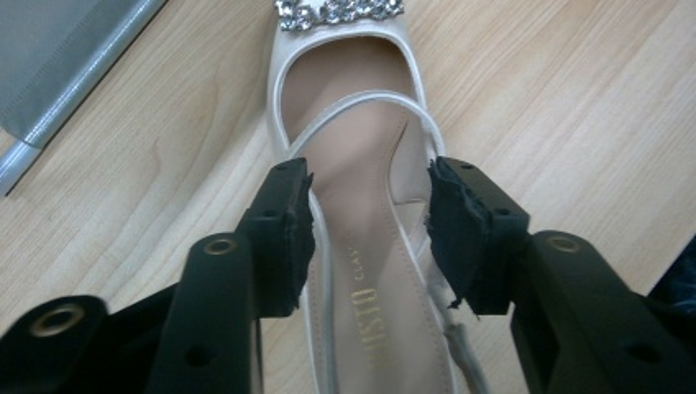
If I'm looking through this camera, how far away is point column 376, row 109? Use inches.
7.6 inches

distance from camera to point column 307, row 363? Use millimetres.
192 millimetres

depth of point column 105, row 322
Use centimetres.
5.9 centimetres

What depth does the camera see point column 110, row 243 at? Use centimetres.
19.7 centimetres

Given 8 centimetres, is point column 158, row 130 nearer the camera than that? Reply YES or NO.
NO

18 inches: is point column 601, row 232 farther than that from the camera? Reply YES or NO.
NO

